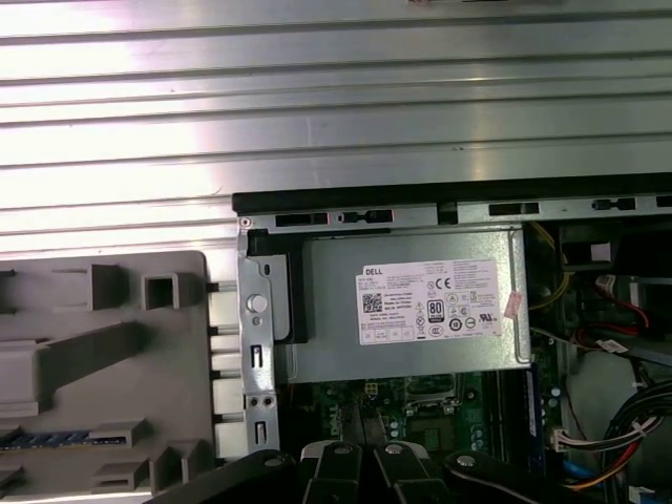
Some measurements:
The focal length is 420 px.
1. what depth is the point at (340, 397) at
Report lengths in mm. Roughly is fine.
~360 mm
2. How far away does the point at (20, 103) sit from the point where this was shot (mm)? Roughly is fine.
~383 mm
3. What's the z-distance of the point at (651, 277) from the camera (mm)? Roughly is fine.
~278 mm
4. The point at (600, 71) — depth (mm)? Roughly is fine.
~395 mm
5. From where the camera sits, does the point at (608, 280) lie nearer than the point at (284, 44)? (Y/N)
Y
